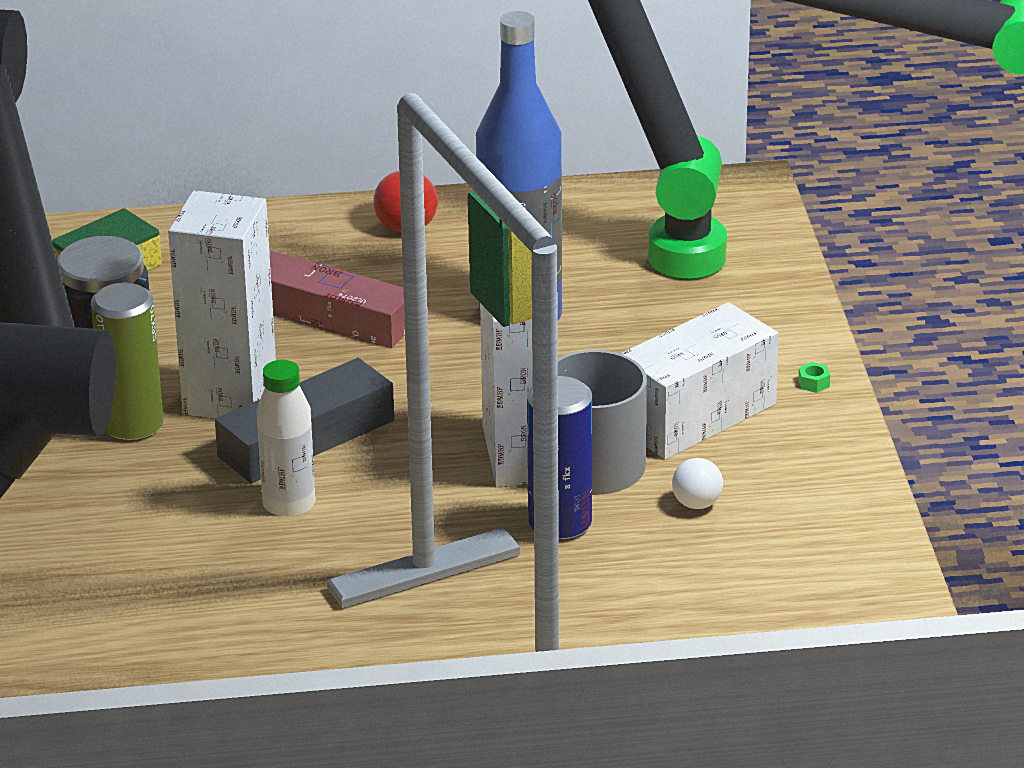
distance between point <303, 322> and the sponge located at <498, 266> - 2.2 ft
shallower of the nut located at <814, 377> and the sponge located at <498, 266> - the sponge
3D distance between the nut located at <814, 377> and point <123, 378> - 2.0 ft
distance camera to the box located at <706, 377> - 9.5 ft
